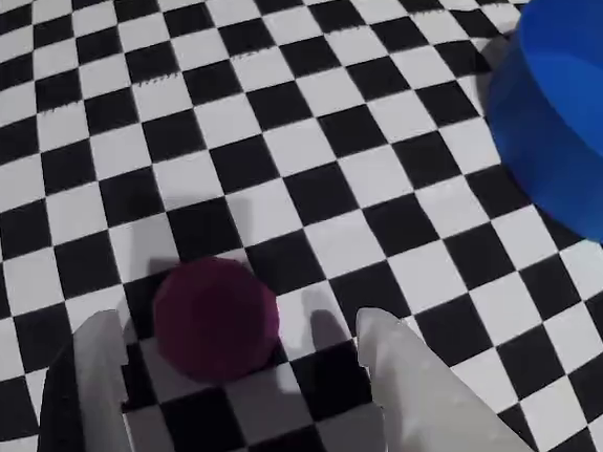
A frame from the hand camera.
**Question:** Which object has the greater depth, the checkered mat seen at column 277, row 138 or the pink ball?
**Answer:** The checkered mat

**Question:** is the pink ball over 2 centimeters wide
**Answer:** Yes

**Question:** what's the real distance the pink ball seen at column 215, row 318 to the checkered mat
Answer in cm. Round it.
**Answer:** 8 centimeters

